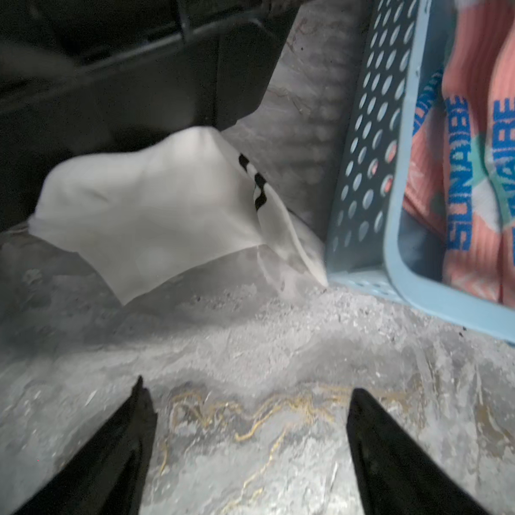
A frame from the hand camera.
With the gripper as reference, the loose white sock sits to the left.
The approach-axis offset between the TCP and the loose white sock is 9.5 cm.
